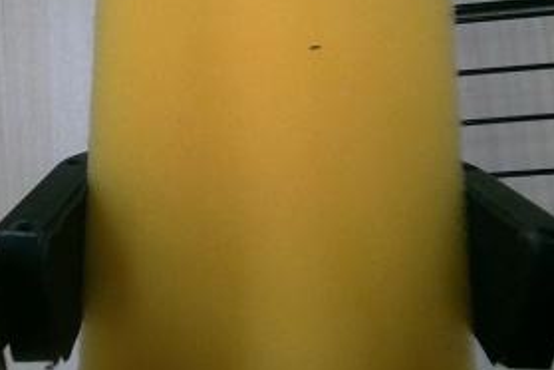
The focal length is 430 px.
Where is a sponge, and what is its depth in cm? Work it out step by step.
Location: (275, 152)
Opposite edges: (90, 150), (457, 150)
Span in pixels = 457 - 90 = 367 px
True span ≈ 6.0 cm
Distance from the camera = focal length * true span / span in pixels = 430 * 6.0 / 367 = 7.0 cm
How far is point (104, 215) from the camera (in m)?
0.070
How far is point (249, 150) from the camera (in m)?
0.068
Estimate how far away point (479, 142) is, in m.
0.172
